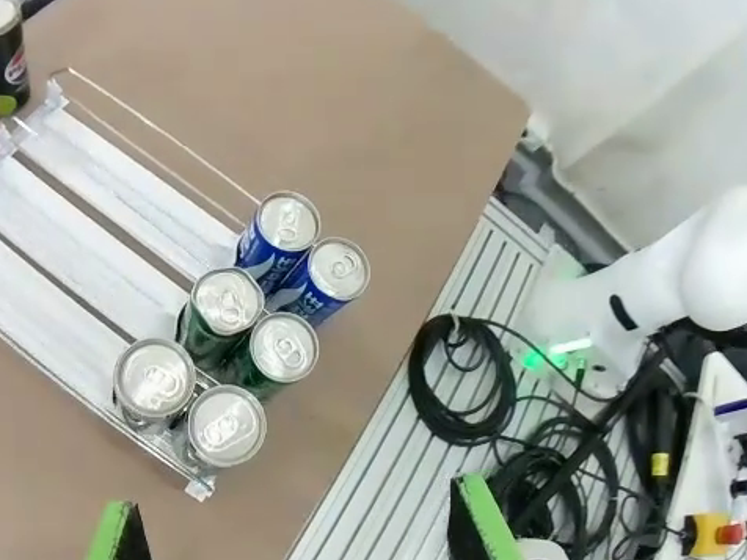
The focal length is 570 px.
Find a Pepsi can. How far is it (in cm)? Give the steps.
Pixel: (330, 278)
Opposite edges: (299, 263), (344, 304)
Size in pixels = sqrt((344 - 299)^2 + (304 - 263)^2) = 61 px
Real size: about 4.7 cm
Depth = focal length * real size / size in pixels = 570 * 4.7 / 61 = 43.9 cm
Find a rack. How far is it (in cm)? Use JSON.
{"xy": [74, 242], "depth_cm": 50.7}
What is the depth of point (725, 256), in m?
0.505
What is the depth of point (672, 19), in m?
1.179
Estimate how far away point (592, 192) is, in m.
1.851
